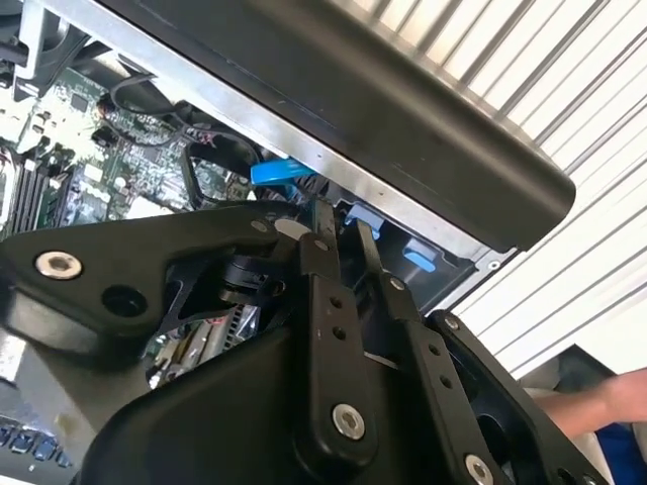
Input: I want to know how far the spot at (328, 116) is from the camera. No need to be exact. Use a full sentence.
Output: The distance from the camera to the spot at (328, 116) is 14cm.
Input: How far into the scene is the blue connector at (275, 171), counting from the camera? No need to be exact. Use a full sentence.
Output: From the lens, the blue connector at (275, 171) is about 16cm away.
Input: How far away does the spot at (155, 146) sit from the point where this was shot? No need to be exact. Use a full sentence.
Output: The range from the camera to the spot at (155, 146) is 31cm.
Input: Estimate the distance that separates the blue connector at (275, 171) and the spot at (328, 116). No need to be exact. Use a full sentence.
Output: The Euclidean distance from the blue connector at (275, 171) to the spot at (328, 116) measures 3cm.
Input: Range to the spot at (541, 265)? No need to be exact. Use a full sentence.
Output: From the look of it, the spot at (541, 265) is 38cm from the camera.
